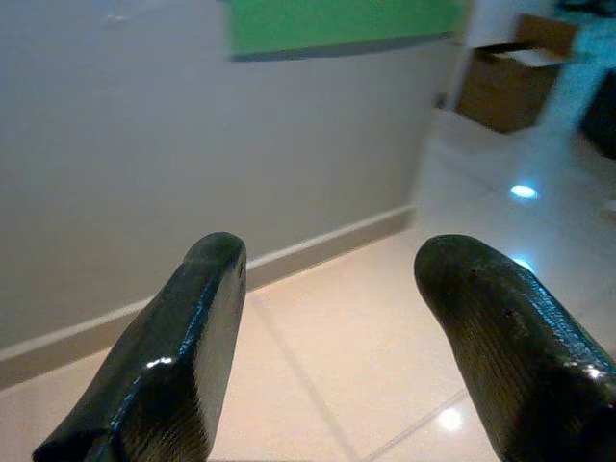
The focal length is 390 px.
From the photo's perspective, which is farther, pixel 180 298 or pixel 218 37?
pixel 218 37

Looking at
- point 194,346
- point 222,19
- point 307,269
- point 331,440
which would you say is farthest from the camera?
point 307,269

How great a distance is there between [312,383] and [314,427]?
0.293ft

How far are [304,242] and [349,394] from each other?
15.96 inches

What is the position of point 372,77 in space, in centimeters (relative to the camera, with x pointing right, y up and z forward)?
(14.2, 32.5, 85.6)

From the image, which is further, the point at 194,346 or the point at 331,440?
the point at 331,440

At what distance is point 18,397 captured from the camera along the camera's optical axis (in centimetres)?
81.0

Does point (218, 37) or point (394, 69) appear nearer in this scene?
point (218, 37)

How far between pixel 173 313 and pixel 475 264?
0.195 feet

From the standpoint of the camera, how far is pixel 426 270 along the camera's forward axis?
0.094m

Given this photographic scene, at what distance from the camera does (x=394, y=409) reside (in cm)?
82.4

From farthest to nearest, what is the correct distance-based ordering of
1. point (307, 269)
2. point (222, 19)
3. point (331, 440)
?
1. point (307, 269)
2. point (331, 440)
3. point (222, 19)

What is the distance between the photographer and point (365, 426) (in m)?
0.799

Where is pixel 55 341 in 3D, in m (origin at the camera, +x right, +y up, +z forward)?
(-0.537, -0.246, 0.834)

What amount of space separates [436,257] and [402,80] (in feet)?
2.977

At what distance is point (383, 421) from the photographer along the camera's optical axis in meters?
0.809

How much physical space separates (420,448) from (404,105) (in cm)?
76.1

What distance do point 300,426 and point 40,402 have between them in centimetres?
53.5

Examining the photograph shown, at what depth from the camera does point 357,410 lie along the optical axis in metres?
0.820

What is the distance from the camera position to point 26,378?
831 mm

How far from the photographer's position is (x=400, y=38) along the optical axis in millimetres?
834

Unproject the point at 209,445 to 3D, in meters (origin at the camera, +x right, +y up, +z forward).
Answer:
(-0.017, -0.039, 0.070)

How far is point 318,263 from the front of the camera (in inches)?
43.79
